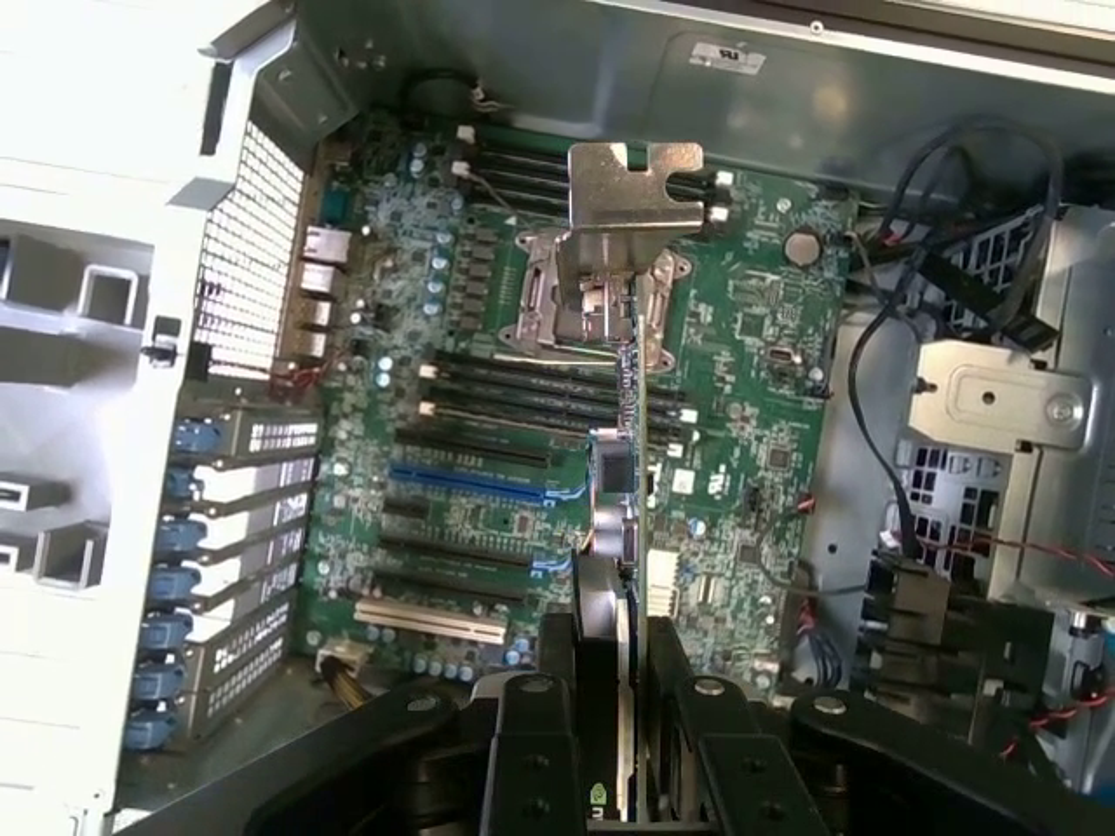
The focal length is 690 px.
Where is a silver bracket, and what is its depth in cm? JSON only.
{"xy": [981, 399], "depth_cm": 32.1}
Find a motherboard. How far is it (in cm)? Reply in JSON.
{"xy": [466, 391], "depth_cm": 39.4}
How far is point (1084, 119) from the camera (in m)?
0.284
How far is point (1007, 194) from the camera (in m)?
0.356
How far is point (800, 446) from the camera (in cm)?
40.1
